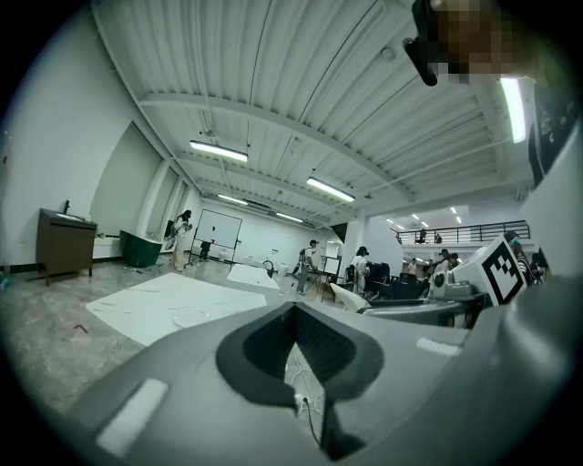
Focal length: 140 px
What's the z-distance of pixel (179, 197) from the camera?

roughly 3.93 m

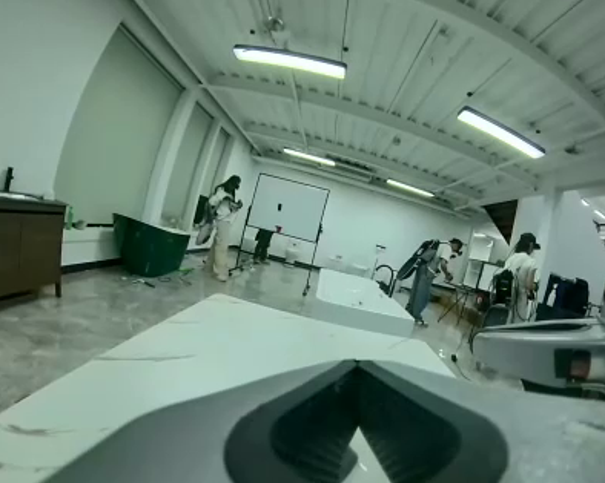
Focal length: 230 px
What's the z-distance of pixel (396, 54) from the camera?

roughly 1.76 m

